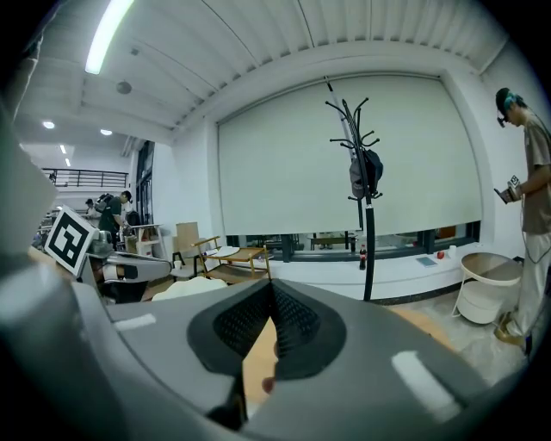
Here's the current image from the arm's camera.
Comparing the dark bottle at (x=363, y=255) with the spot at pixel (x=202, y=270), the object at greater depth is the spot at pixel (x=202, y=270).
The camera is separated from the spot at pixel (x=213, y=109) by 61.5 inches.
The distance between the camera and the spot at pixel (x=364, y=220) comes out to 43.6 inches.
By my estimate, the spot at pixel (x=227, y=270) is 53.2 inches from the camera.
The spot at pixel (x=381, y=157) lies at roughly 39.0 inches from the camera.
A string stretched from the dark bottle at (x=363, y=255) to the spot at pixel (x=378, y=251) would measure 16.6 inches.
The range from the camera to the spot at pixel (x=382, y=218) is 40.5 inches.
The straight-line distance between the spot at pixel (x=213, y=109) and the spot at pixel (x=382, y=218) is 101.5 inches.
